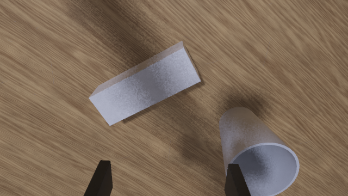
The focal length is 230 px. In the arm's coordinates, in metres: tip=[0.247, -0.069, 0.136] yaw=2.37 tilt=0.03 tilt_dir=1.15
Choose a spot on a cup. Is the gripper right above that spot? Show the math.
Cup: at (258, 161)
Where the gripper would land: (170, 83)
Gap right in the image ≈ 0.131 m
Gap up in the image ≈ -0.111 m
Image right, in the arm's axes = (cos(yaw), sin(yaw)) = (cos(2.37), sin(2.37)) = (-0.717, 0.697)
Image up, in the arm's axes = (-sin(yaw), cos(yaw)) = (-0.697, -0.717)
Move = gap right × image right + gap up × image up = 0.131 × (-0.717, 0.697) + (-0.111) × (-0.697, -0.717) = (-0.017, 0.171) m
New position = tip + move = (0.247, -0.069) + (-0.017, 0.171) = (0.230, 0.102) m
Distance to move = √((-0.017)² + 0.171²) = 0.172 m
Lined up (within 0.02 m)? 0.172 ≥ 0.02, so no
